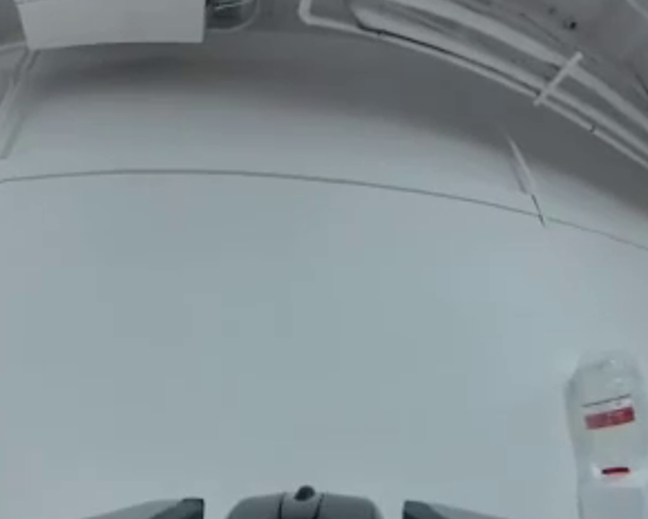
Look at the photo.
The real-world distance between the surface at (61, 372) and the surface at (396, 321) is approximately 105 cm.
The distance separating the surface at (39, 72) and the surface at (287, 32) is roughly 139 cm.
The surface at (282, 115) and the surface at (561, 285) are 153 cm apart.
